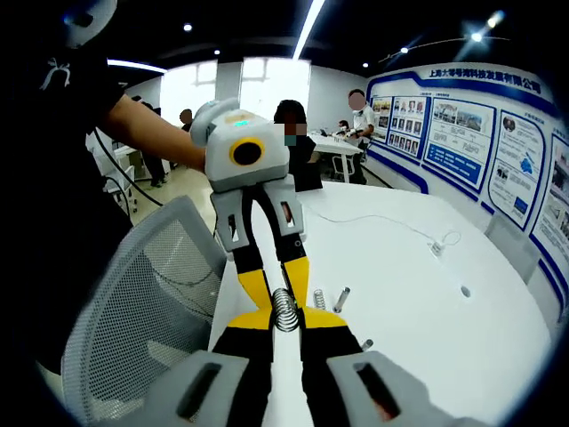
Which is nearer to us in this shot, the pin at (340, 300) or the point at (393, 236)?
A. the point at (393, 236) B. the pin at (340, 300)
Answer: B.
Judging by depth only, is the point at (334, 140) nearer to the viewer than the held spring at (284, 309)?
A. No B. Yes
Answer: A.
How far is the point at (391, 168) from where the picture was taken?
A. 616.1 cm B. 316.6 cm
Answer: B.
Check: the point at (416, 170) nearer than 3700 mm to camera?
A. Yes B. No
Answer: A.
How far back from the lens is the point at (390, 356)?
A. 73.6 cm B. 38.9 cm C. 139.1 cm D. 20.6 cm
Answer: D.
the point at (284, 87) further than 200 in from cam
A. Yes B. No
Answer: B.
